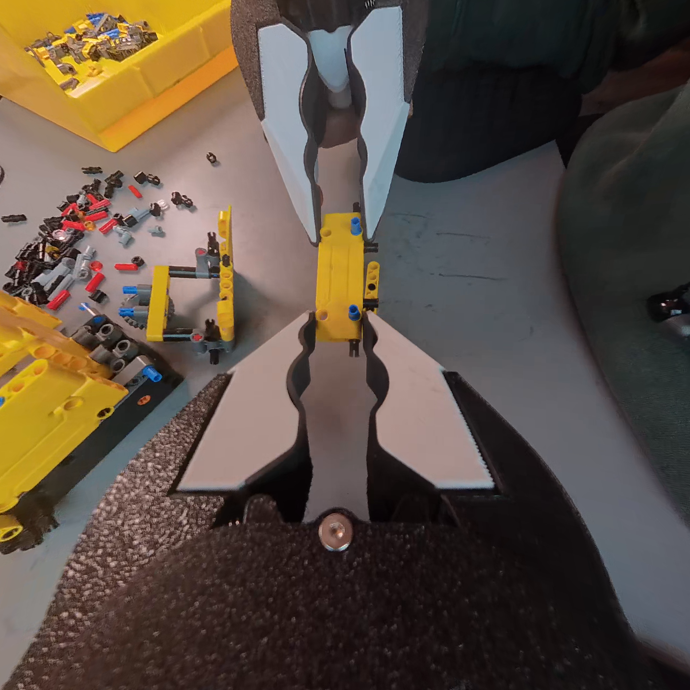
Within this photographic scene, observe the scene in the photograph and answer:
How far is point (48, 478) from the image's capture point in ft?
0.462

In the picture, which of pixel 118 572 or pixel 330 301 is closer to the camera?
pixel 118 572

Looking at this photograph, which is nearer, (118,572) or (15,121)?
(118,572)

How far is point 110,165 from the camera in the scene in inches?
10.81

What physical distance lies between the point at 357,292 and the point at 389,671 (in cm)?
13.0

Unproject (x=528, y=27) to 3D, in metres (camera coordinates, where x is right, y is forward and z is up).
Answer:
(0.139, 0.223, 0.241)

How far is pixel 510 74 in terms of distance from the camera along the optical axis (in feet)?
0.857

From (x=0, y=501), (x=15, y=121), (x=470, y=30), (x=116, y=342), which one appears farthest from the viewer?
(x=15, y=121)

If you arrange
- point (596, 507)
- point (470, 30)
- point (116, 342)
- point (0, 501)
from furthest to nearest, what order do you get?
point (470, 30)
point (116, 342)
point (596, 507)
point (0, 501)

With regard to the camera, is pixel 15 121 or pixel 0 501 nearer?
pixel 0 501

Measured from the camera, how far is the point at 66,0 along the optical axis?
0.372 m

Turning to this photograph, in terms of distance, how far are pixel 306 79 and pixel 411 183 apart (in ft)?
0.404

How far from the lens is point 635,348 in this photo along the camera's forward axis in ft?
0.478

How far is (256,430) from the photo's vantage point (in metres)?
0.076

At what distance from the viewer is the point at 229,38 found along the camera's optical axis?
0.296 m

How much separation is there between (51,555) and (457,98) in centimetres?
41.1

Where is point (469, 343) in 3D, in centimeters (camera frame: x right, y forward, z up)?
(7.7, 18.2, 0.1)

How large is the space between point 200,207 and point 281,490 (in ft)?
0.829

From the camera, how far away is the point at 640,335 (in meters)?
0.144

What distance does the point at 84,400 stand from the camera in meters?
0.125

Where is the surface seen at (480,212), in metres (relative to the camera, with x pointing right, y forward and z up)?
(0.103, 0.225, 0.102)

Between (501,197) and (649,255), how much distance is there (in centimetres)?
11.3
